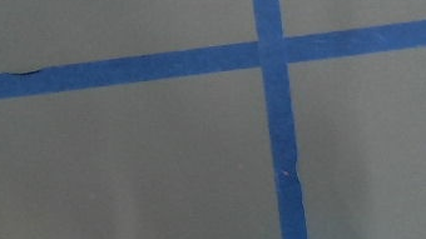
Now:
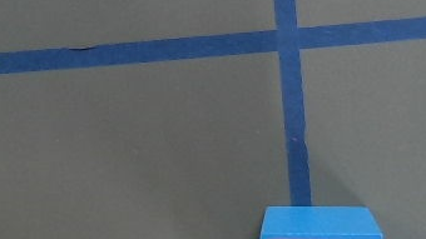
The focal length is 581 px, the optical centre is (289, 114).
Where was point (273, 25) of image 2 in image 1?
[254, 36]
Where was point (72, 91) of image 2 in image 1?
[14, 125]
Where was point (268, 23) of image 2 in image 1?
[248, 33]
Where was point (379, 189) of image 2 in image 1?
[391, 232]
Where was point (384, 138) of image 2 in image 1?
[394, 168]
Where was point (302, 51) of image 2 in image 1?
[290, 66]
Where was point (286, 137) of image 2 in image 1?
[274, 170]
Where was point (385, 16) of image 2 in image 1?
[389, 20]
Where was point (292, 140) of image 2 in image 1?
[282, 175]
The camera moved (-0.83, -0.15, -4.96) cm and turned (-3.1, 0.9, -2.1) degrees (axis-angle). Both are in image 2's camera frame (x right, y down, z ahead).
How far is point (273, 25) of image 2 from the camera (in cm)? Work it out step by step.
Match in image 1: (254, 36)
Lens distortion: small
Corrected for the turn = (254, 36) rotated by (3.1, -0.9, 2.1) degrees = (248, 2)
Parallax in x = 248 - 273 = -25 px
Pixels from centre = 248 - 289 = -41 px
Depth = (focal length * move right - pixels from centre * move ahead) / parallax = (581 * (-0.83) - (-41) * (-4.96)) / (-25) = (-482.23 - 203.36) / (-25) = -685.59 / (-25) = 27.4 cm
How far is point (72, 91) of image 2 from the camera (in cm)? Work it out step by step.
Match in image 1: (14, 125)
Lens distortion: small
Corrected for the turn = (14, 125) rotated by (3.1, -0.9, 2.1) degrees = (3, 83)
Parallax in x = 3 - 72 = -69 px
Pixels from centre = 3 - 289 = -286 px
Depth = (focal length * move right - pixels from centre * move ahead) / parallax = (581 * (-0.83) - (-286) * (-4.96)) / (-69) = (-482.23 - 1418.56) / (-69) = -1900.79 / (-69) = 27.5 cm
